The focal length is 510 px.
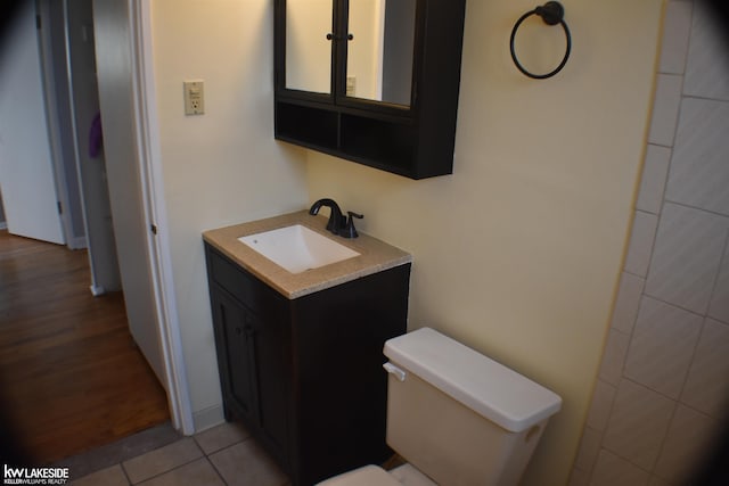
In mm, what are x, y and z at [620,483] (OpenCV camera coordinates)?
(630, 593, 1250)

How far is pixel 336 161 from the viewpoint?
6.46 feet

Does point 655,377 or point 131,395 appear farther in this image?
point 131,395

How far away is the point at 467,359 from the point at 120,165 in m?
1.64

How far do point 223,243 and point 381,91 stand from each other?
2.52 feet

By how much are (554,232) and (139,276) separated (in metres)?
1.75

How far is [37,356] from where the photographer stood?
2516 millimetres

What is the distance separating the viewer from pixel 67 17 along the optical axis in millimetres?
2670

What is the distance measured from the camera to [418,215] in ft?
5.41

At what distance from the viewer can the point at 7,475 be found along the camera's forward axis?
376mm

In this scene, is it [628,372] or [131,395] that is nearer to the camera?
[628,372]

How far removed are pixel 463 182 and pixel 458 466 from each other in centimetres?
77

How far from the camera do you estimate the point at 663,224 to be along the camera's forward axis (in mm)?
1056

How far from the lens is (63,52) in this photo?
10.9 ft

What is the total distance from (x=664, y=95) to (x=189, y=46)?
140cm

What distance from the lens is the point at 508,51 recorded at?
128 centimetres

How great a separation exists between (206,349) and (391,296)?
33.0 inches

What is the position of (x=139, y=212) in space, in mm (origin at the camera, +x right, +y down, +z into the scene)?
(-879, -120, 1981)

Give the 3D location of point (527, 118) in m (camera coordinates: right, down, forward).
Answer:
(0.41, -0.31, 1.27)

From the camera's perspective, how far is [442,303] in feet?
5.35

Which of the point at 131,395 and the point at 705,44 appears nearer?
the point at 705,44

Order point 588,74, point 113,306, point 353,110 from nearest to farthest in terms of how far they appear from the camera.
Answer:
point 588,74
point 353,110
point 113,306

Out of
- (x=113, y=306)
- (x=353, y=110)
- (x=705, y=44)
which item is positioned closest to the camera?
(x=705, y=44)
